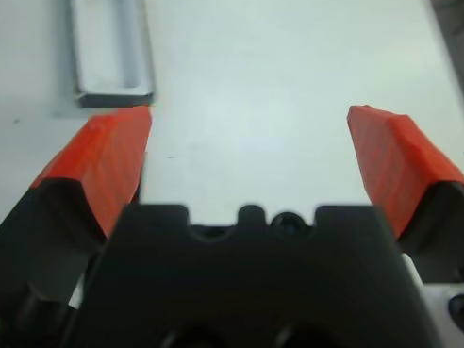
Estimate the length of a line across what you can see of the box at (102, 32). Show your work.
Physical span ≈ 5.1 cm
Endpoints: (70, 35), (147, 28)
Apparent span = sqrt((147 - 70)^2 + (35 - 28)^2) = 77 px
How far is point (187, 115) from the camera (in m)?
0.232
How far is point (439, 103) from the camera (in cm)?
50.6
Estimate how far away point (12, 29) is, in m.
0.181
